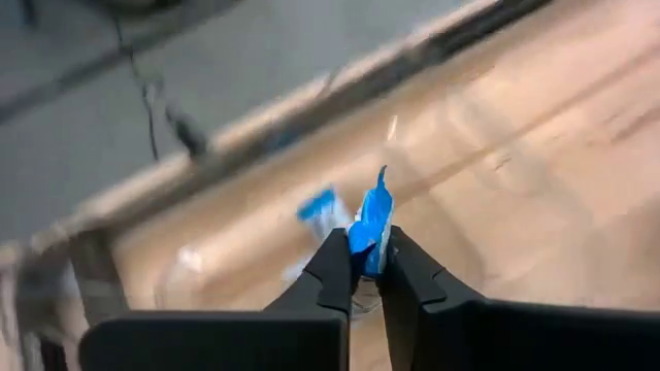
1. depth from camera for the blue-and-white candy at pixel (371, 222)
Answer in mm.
90 millimeters
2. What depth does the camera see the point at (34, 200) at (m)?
1.331 meters
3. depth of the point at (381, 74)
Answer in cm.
29.2 centimeters
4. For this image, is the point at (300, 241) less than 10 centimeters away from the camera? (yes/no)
no
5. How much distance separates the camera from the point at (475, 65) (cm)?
29.5 centimeters
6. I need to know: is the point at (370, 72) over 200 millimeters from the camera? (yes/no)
yes
